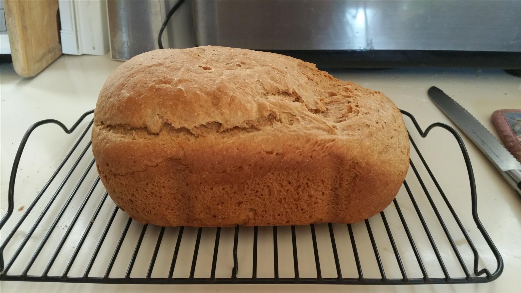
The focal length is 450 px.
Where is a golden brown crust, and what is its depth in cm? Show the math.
Pixel: (243, 140)
Edge pixels: (95, 127), (407, 156)
Span in pixels = √((407 − 95)² + (156 − 127)²) = 313 px
Real span ≈ 22.5 cm
Depth = focal length × real span / span in pixels = 450 × 22.5 / 313 = 32.3 cm
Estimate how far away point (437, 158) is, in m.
0.429
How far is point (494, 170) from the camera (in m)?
0.415
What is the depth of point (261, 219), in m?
0.341
